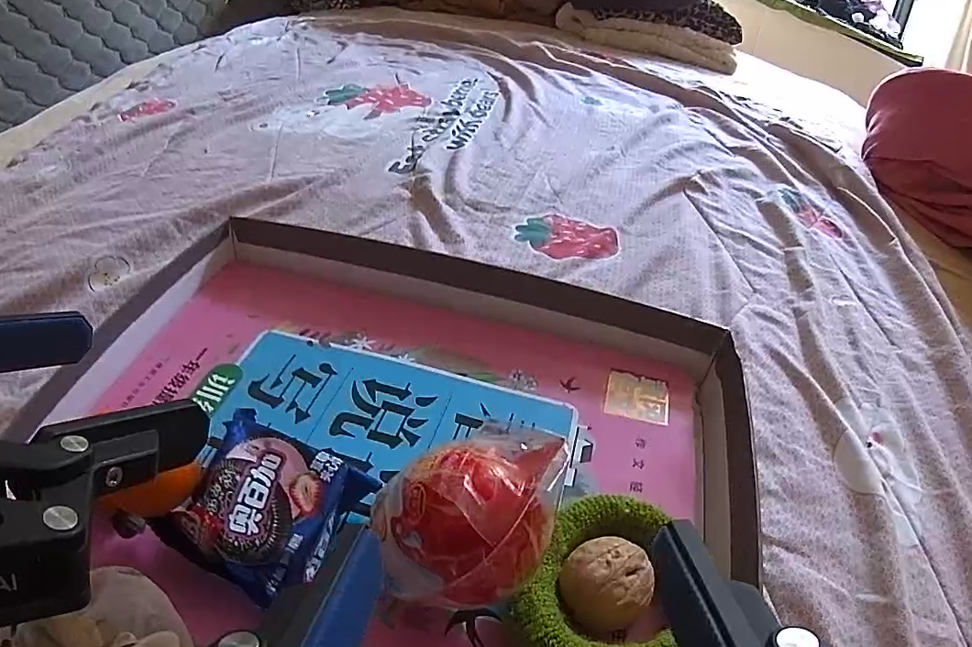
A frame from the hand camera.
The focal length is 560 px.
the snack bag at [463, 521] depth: 5.7 inches
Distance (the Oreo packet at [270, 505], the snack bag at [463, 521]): 3.0 inches
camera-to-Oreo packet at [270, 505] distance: 6.9 inches
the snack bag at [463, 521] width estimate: 2.1 inches
